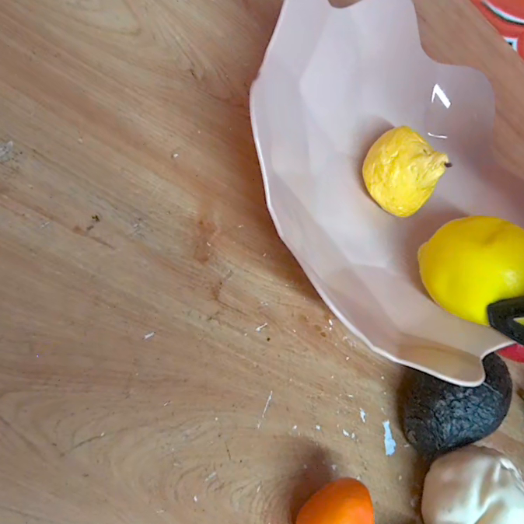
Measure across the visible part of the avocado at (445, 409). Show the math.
Physical span ~ 6.8 cm
Opposite edges: (401, 419), (510, 396)
Span in pixels = sqrt((510 - 401)**2 + (419 - 396)**2) = 111 px
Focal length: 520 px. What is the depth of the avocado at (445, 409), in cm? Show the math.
Depth = focal length * physical span / span in pixels = 520 * 6.8 / 111 = 31.9 cm
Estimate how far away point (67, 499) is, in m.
0.219
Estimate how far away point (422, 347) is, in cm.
31.2
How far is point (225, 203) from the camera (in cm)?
30.9
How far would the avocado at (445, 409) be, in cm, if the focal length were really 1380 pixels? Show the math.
Depth = focal length * physical span / span in pixels = 1380 * 6.8 / 111 = 84.5 cm
